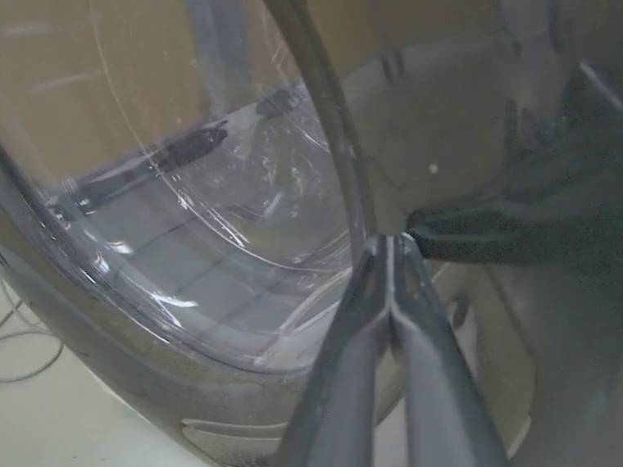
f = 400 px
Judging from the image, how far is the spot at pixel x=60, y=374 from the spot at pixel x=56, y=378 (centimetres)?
0.8cm.
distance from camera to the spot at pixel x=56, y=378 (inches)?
28.6in.
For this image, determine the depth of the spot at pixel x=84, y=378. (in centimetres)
72.1cm.
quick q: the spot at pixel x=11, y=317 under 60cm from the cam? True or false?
False.
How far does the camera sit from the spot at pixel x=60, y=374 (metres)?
0.734m.
